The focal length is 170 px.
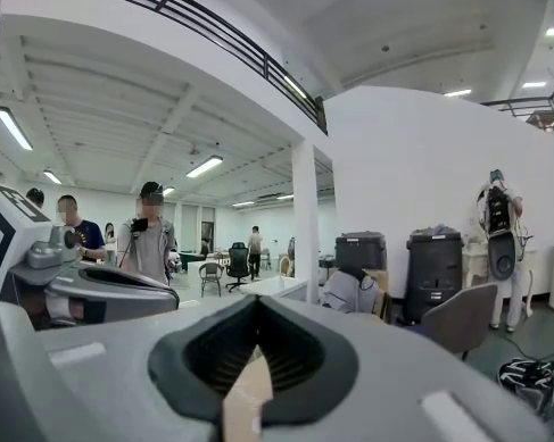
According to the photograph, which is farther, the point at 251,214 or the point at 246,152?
the point at 251,214

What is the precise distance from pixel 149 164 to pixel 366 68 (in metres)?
6.68

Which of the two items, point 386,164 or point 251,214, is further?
point 251,214

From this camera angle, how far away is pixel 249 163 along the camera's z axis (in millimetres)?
3381

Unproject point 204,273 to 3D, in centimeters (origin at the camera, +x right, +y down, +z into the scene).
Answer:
(-169.6, 125.8, 374.3)

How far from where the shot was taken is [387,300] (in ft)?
3.61

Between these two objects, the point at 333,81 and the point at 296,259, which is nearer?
the point at 296,259

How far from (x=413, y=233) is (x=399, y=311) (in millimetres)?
1032

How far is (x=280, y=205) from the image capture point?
5479 millimetres

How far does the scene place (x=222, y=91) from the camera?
125.2 cm

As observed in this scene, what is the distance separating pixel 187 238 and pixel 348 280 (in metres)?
5.02

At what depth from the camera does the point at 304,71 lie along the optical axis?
4.21 metres

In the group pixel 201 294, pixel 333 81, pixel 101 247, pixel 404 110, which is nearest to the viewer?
pixel 101 247

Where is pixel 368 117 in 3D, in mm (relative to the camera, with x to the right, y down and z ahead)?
(1534, -1668, 2414)

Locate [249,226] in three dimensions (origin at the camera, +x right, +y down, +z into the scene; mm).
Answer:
(-882, 188, 5506)

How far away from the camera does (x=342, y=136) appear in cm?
269.8

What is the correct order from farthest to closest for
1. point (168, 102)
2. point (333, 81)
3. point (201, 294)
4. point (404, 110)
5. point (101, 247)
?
point (333, 81) → point (201, 294) → point (404, 110) → point (168, 102) → point (101, 247)

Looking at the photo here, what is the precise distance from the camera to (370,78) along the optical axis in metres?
4.29

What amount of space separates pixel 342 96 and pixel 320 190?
2.99m

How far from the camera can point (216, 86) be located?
1.19m

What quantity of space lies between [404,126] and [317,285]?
261.2 centimetres

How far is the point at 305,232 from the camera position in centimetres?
210.0

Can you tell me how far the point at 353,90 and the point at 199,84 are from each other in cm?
276.2
